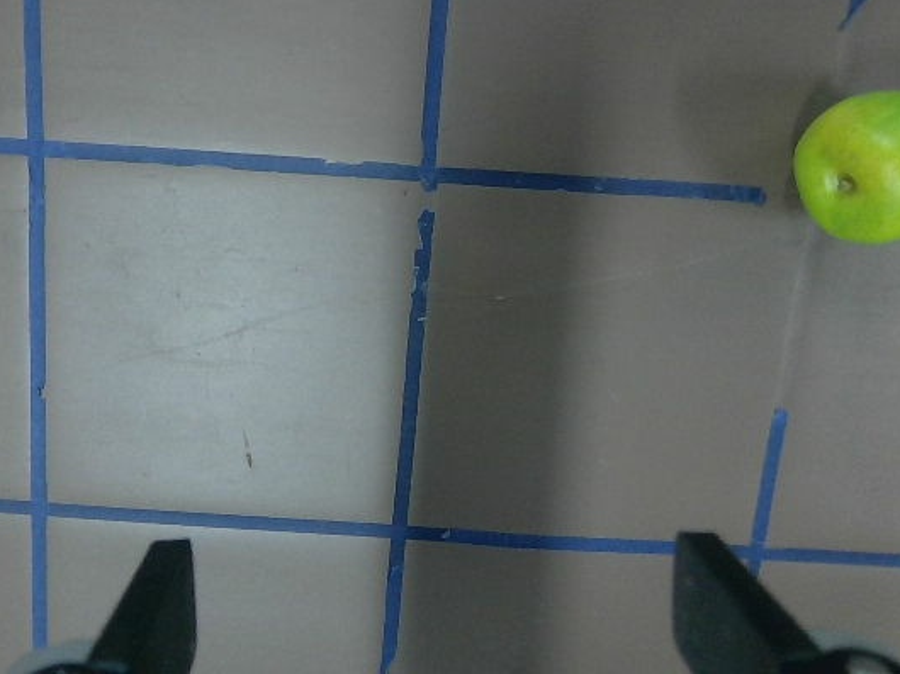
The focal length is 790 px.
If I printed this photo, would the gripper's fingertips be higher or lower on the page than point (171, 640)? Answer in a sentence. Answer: The gripper's fingertips are higher in the photo.
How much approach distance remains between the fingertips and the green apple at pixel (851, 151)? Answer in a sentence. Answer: In the gripper's forward direction, the gap from the tips to the green apple at pixel (851, 151) measures 27.0 centimetres.
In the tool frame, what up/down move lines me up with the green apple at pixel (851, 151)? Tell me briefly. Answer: It's 9.0 centimetres up in the gripper's frame.
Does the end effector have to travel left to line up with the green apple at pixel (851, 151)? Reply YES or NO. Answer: NO.
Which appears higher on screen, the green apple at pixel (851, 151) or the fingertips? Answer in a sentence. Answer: In the photo, the green apple at pixel (851, 151) appears higher than the fingertips.
